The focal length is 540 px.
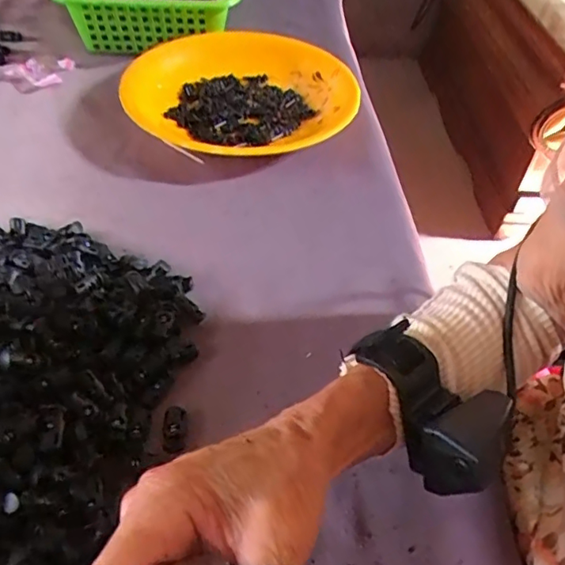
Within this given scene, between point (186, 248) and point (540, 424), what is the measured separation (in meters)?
0.29

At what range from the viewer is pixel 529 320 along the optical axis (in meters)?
0.33

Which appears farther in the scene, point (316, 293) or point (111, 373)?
point (316, 293)

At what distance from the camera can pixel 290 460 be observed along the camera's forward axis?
8.31 inches

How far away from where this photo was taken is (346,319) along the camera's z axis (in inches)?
16.37

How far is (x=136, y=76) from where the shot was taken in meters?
0.56

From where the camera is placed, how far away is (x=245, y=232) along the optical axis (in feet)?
1.61

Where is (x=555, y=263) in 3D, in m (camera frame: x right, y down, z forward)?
(0.154, -0.011, 0.304)

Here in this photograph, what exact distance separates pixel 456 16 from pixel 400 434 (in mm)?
1446

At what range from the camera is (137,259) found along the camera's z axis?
432 millimetres

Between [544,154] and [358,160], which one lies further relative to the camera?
[544,154]

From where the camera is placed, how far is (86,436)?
0.31 m

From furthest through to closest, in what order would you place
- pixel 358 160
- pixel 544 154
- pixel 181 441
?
pixel 544 154, pixel 358 160, pixel 181 441

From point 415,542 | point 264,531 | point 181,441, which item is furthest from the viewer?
point 181,441

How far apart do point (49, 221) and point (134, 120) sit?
0.14m

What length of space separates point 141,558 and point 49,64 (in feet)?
1.98

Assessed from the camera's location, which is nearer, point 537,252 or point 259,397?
point 537,252

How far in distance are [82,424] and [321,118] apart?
403 mm

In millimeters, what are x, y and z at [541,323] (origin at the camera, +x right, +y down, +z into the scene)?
(161, 25, 335)

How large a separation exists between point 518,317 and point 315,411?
16.0cm

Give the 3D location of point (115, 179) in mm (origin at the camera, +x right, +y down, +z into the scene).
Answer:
(-158, -98, 511)

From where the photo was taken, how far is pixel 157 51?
2.083 ft

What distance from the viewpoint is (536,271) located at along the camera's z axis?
31.9 centimetres
